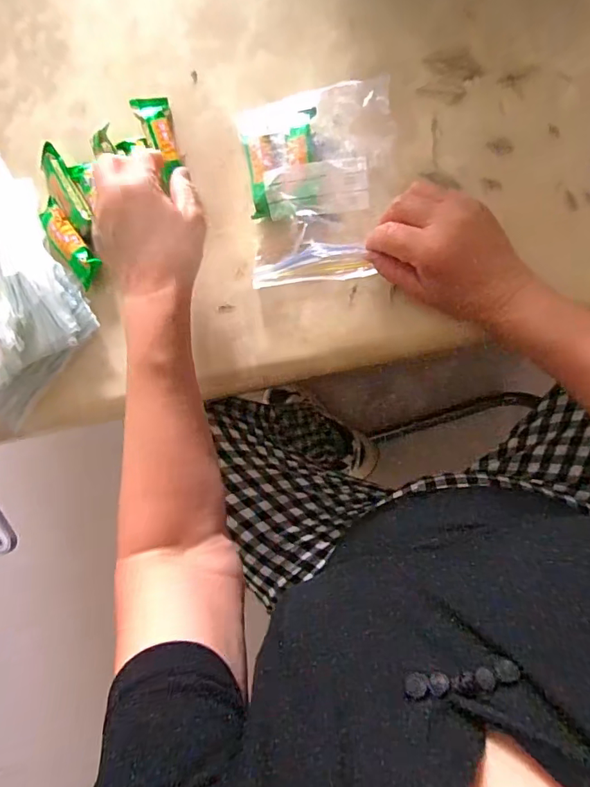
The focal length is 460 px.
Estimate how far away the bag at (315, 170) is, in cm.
38.8
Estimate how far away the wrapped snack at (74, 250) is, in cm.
42.4
